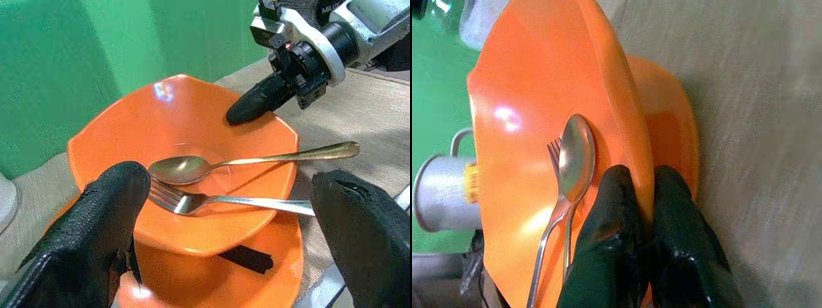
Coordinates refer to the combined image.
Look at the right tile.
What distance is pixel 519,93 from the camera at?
200 mm
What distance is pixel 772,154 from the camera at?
105 mm
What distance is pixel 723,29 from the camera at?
134 mm
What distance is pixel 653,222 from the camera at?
69 mm
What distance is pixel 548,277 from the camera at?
165 mm
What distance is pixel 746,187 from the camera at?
110 mm
